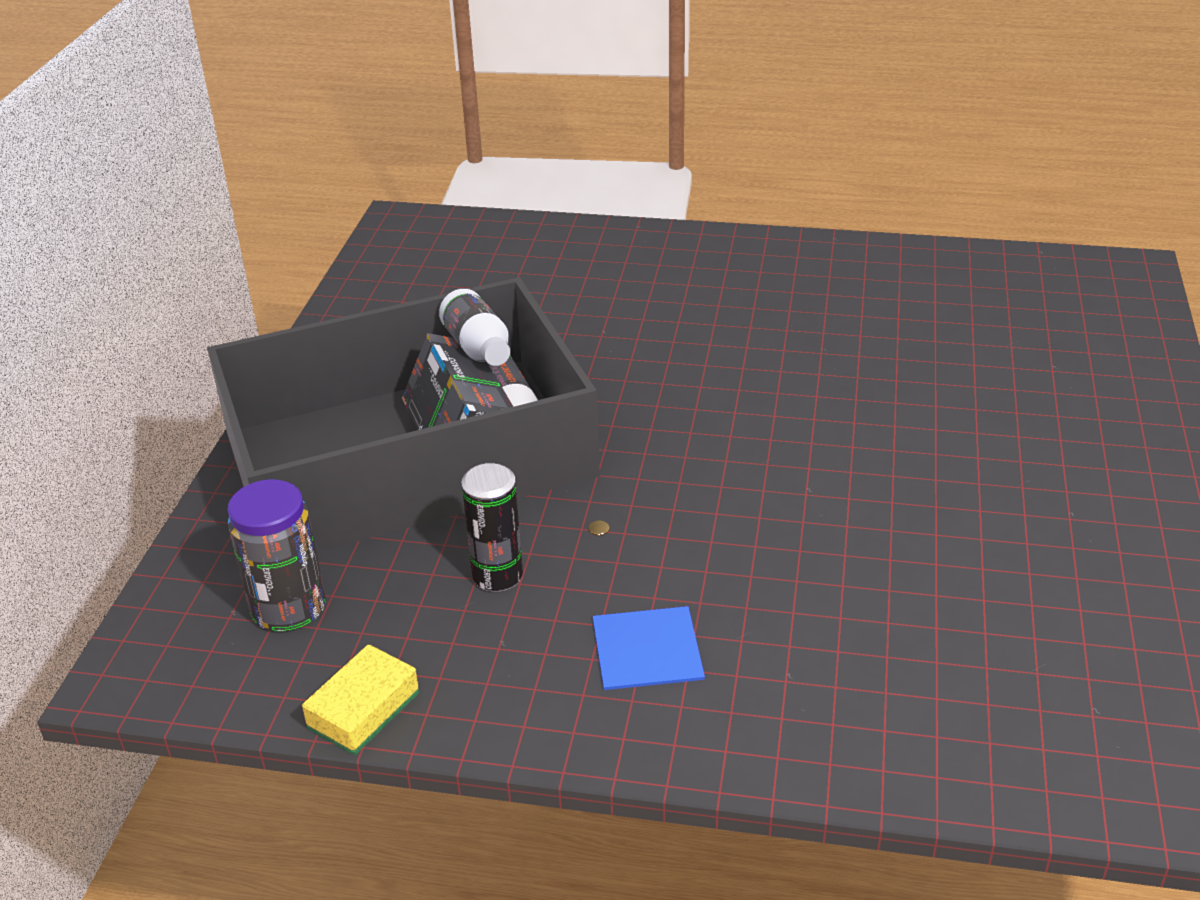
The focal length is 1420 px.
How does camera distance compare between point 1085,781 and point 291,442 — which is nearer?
point 1085,781

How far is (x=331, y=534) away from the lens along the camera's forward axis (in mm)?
1522

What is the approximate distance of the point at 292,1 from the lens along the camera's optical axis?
183.06 inches

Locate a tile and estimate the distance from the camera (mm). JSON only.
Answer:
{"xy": [647, 648], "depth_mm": 1396}

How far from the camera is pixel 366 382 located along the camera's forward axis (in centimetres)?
173.1

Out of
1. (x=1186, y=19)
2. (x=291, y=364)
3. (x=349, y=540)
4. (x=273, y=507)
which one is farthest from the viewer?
(x=1186, y=19)

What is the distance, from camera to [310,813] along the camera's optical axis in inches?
81.01

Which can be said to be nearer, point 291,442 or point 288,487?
point 288,487

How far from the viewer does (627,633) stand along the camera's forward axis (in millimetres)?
1413

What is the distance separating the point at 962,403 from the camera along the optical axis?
5.600ft

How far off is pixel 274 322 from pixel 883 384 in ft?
5.704

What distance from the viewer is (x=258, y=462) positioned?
5.415ft

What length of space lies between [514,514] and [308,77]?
3.065 meters

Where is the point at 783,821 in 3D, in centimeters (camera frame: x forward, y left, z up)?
(124.0, -16.0, -32.4)

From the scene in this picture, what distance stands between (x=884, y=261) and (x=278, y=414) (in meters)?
0.854

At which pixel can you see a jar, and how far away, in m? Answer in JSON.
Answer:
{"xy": [276, 555], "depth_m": 1.367}

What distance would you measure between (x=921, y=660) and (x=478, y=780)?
0.442 m

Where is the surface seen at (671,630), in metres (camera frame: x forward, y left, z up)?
(1.415, -0.071, -0.180)

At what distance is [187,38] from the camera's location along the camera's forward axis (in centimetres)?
203.5
